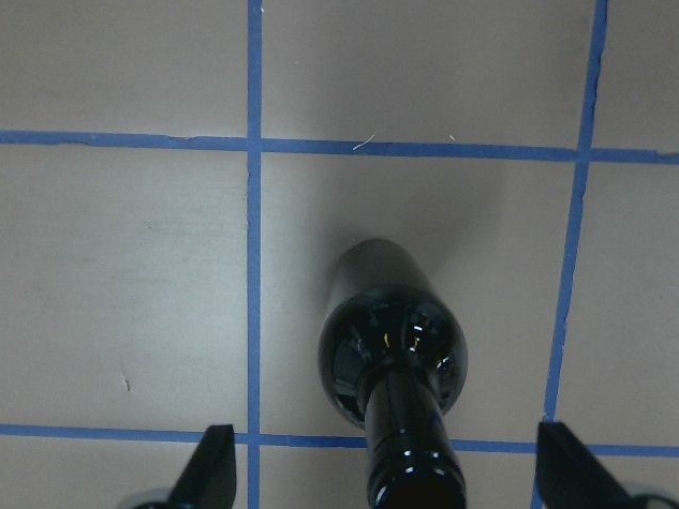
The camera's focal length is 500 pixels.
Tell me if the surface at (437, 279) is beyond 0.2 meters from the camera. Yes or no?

Yes.

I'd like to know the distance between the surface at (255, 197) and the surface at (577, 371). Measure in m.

I'd say 0.288 meters.

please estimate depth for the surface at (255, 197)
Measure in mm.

Roughly 371 millimeters from the viewpoint.

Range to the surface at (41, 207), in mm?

376 millimeters from the camera.

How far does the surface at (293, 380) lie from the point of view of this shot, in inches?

Roughly 15.8 inches.

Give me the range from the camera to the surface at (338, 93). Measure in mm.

The surface at (338, 93) sits about 354 millimeters away.

